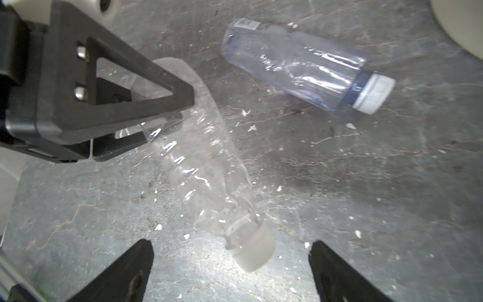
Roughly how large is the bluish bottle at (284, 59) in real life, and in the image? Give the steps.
Real span ≈ 18.3 cm
Edge pixels: (222, 38), (388, 96)
Apparent span = sqrt((388 - 222)^2 + (96 - 38)^2) = 176 px
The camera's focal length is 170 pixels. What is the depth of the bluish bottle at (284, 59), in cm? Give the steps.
Depth = focal length * real span / apparent span = 170 * 18.3 / 176 = 17.7 cm
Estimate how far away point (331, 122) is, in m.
0.19
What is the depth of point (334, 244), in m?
0.18
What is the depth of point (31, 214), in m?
0.40
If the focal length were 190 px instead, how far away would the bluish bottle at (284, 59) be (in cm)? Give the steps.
Depth = focal length * real span / apparent span = 190 * 18.3 / 176 = 19.8 cm
